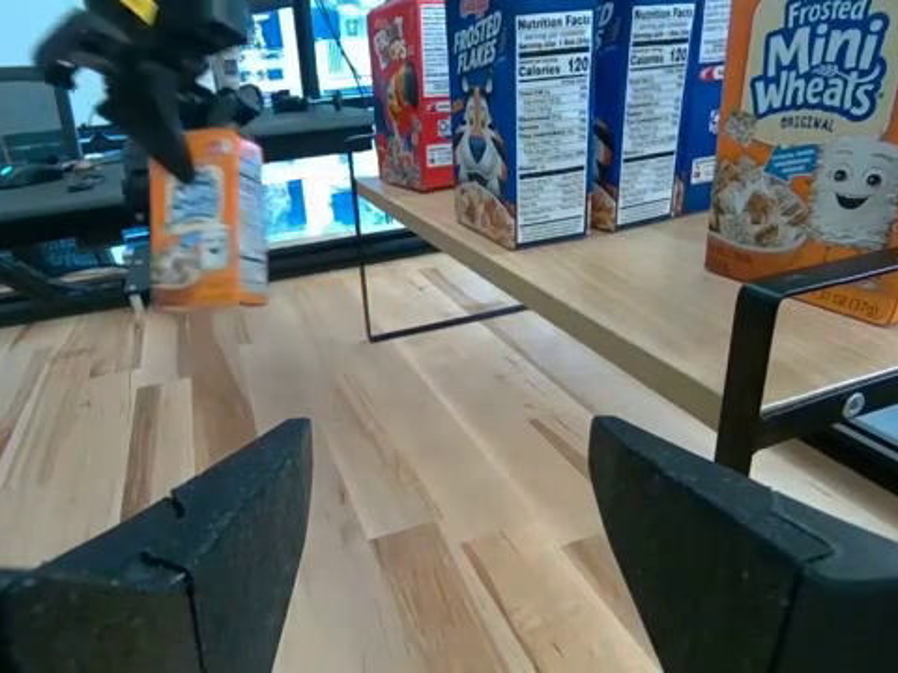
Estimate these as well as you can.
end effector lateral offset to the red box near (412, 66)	0.1 in to the left
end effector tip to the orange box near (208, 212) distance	14.5 in
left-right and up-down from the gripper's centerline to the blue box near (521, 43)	1.6 in to the right, 3.2 in up
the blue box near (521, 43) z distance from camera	9.9 in
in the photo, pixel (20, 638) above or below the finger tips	below
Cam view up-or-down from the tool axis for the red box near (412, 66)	up
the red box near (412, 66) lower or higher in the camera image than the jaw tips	higher
